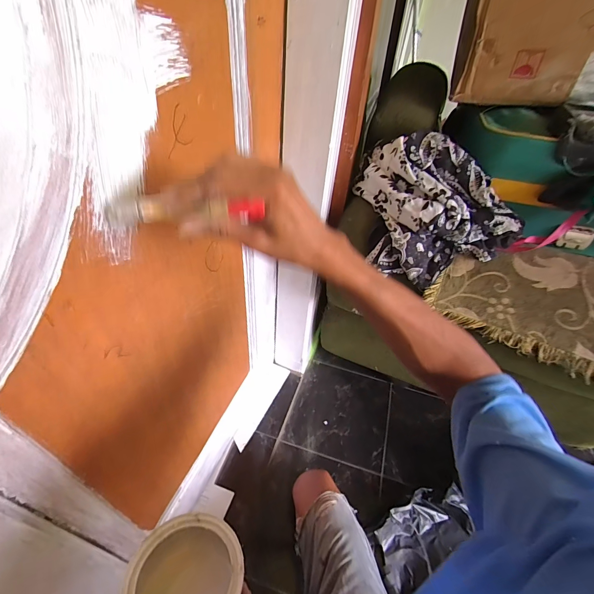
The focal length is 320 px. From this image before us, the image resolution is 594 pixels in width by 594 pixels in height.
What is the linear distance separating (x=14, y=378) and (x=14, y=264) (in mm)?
97

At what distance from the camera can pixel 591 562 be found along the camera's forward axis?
7.33 inches

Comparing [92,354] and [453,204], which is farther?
[453,204]

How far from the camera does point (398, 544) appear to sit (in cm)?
74.7

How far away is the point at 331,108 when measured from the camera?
0.539 metres

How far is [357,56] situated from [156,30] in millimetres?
350

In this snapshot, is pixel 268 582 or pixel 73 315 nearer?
pixel 73 315

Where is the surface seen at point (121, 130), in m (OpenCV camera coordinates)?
(-0.161, -0.152, 0.293)

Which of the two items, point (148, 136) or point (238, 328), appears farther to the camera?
point (238, 328)

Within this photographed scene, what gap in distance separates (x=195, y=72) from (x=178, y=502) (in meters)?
0.779

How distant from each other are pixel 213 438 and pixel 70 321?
68.4 centimetres

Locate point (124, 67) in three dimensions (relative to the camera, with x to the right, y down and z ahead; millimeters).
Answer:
(-149, -199, 277)

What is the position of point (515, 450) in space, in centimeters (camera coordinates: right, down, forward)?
(17.5, 12.3, 25.6)

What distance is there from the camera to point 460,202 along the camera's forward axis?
556 mm

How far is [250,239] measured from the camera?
26.6 cm

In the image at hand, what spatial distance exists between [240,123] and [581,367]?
2.258 feet

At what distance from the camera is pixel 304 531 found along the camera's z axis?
655mm

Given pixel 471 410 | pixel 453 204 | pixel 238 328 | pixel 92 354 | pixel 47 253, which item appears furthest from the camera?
pixel 238 328

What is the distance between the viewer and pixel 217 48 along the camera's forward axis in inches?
14.97

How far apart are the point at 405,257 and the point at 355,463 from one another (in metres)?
0.614

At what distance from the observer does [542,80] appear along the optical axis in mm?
570

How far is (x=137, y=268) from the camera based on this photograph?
0.362 m

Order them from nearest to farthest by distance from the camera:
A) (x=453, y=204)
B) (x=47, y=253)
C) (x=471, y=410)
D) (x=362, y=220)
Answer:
(x=47, y=253), (x=471, y=410), (x=453, y=204), (x=362, y=220)
